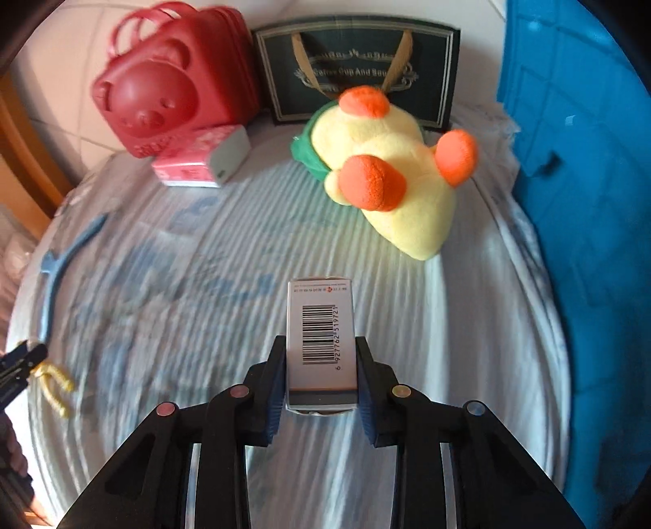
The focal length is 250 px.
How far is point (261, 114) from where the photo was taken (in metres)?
0.372

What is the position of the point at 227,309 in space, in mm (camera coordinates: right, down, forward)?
(-76, 26, 195)

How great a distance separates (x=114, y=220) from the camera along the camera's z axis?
290mm

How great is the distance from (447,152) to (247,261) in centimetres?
18.4

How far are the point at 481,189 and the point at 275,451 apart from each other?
0.302 m

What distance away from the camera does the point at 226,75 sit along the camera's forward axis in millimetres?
228

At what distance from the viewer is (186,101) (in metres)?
0.242

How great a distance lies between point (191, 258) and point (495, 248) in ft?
0.951

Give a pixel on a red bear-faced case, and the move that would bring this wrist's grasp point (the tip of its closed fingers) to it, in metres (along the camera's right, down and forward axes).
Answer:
(163,98), offset (-0.217, -0.282, 0.097)

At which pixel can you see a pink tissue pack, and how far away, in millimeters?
(199, 163), 241 millimeters

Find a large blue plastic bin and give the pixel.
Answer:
[590, 204]

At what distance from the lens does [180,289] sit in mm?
211

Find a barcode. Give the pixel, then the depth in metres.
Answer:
(322, 338), 0.098 metres

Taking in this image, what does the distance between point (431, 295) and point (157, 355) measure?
235 mm

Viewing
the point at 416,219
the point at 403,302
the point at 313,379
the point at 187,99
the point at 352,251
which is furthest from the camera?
the point at 187,99

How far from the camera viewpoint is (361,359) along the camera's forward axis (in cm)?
9.5

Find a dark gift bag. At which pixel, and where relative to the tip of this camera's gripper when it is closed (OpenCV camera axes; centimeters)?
[358, 69], offset (4.7, -30.1, 10.7)

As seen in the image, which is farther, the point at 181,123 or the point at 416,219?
the point at 181,123

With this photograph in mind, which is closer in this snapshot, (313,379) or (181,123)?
(313,379)

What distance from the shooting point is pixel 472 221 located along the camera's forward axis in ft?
0.666

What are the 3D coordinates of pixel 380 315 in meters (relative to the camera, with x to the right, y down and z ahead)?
(0.043, 0.027, 0.177)

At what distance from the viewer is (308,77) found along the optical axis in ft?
0.812
